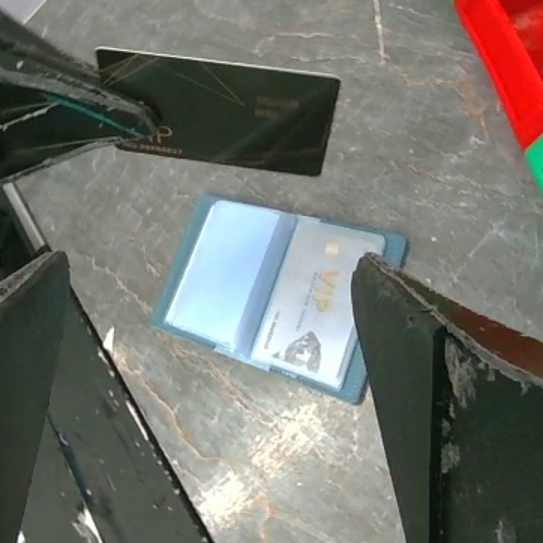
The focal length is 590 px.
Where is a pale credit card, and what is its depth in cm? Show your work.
Location: (306, 333)
Edge pixels: (295, 372), (343, 228)
Size in pixels = √((343 - 295)² + (372 - 228)²) = 152 px
Actual size ≈ 9.4 cm
Depth = focal length · actual size / size in pixels = 590 · 9.4 / 152 = 36.5 cm
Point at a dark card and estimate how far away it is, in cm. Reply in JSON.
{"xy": [227, 113], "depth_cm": 21.4}
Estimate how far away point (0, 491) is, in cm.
10.2
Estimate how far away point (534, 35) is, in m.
0.37
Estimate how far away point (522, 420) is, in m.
0.07
